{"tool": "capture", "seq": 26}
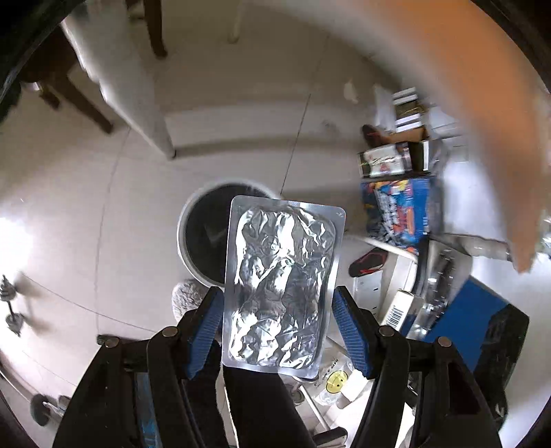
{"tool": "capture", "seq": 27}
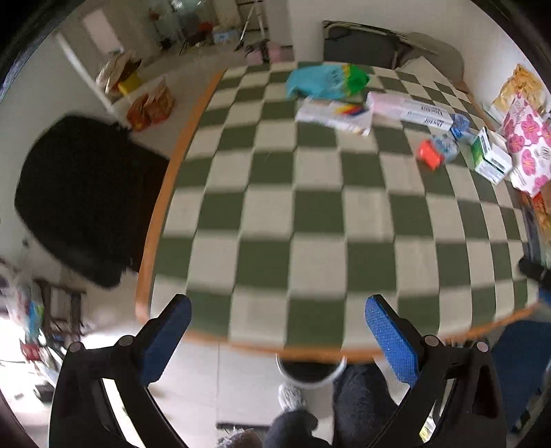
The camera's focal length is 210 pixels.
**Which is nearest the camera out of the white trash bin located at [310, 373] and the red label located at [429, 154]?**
red label

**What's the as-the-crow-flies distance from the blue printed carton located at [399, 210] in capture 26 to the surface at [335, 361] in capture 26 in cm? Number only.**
78.2

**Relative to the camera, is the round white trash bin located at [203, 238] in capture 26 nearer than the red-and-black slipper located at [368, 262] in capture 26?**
yes

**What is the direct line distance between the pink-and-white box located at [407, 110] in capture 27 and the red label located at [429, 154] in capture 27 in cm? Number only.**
11.9

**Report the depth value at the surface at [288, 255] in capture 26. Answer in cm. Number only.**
10.9

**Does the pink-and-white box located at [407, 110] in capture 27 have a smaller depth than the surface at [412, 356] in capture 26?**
no

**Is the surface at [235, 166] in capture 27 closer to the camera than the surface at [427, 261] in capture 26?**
yes

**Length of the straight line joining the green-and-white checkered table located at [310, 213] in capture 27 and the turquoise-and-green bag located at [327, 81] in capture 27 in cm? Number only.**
32.5

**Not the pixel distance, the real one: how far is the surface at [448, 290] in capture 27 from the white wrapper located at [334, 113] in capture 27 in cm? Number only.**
36.9

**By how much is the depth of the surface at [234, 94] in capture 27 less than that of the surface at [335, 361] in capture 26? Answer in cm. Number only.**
47.8

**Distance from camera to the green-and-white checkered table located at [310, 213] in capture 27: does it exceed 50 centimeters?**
no

